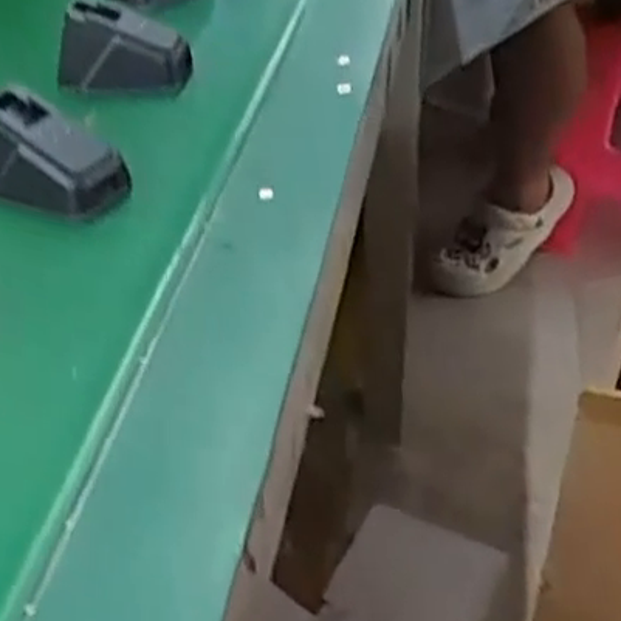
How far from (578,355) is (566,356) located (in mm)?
17

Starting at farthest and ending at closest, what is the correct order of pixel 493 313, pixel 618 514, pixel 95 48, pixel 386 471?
pixel 493 313
pixel 386 471
pixel 618 514
pixel 95 48

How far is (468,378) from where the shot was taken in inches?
54.47

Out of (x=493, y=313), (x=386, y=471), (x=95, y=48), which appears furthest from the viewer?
(x=493, y=313)

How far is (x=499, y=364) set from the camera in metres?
1.40

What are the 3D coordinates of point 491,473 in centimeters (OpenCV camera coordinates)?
(23.6, 21.2, 131.1)

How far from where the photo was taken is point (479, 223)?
1.71 metres

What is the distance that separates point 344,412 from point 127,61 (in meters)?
0.74

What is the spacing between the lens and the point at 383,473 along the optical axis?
4.210 ft

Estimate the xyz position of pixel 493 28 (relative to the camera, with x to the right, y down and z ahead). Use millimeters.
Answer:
(160, -247, 908)

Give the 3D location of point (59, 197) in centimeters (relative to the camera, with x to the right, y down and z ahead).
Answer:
(-10.9, -4.9, 43.4)

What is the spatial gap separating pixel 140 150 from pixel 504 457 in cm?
88.3

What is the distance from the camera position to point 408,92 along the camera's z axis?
34.59 inches

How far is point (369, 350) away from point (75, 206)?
77.1cm

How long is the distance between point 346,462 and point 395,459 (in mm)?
73

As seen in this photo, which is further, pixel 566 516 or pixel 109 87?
pixel 566 516

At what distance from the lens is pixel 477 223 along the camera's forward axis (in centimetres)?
170.8

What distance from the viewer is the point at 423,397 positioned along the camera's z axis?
1380mm

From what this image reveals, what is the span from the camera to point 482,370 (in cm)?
138.9

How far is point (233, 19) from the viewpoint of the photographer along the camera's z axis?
830 millimetres

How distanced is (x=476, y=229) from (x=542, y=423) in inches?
18.84

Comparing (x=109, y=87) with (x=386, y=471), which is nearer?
(x=109, y=87)

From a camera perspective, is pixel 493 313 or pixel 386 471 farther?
pixel 493 313
